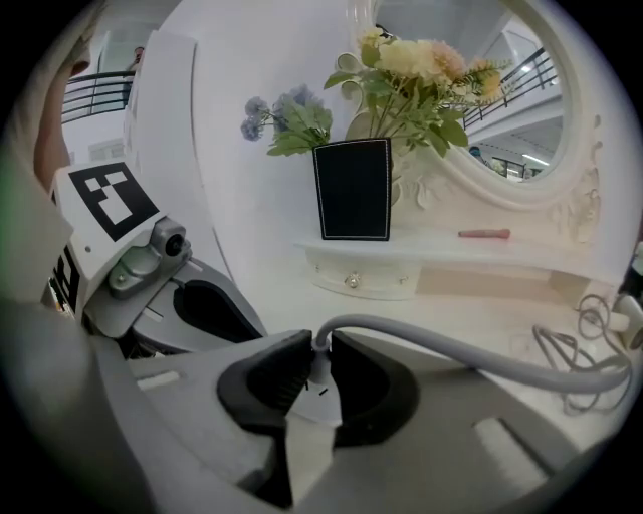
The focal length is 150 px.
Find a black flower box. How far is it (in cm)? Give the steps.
Pixel: (352, 189)
Opposite edges: (317, 192), (391, 188)
Apparent size = √((391 − 317)² + (192 − 188)²) = 74 px
True size ≈ 8.5 cm
Depth = focal length × true size ÷ apparent size = 150 × 8.5 ÷ 74 = 17.2 cm
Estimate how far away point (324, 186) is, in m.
0.17
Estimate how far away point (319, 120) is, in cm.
19.0
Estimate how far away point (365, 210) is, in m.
0.17
